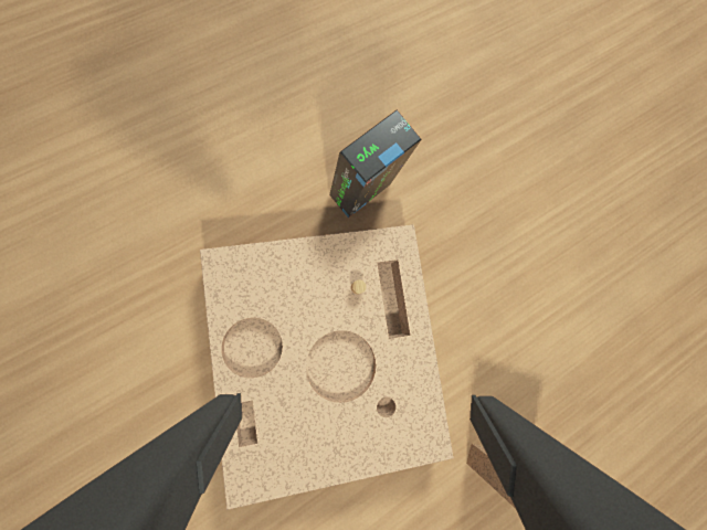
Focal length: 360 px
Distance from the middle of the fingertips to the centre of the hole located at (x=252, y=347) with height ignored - 48 mm
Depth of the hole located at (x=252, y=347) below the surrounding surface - 8 mm
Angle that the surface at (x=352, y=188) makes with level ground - 90°
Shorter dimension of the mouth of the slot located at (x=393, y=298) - 14 mm
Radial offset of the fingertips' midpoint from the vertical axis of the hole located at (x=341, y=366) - 7 mm
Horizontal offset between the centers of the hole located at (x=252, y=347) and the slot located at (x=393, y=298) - 92 mm
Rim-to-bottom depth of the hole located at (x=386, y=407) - 8 mm
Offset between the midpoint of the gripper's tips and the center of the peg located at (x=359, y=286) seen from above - 49 mm
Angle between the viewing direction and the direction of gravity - 11°
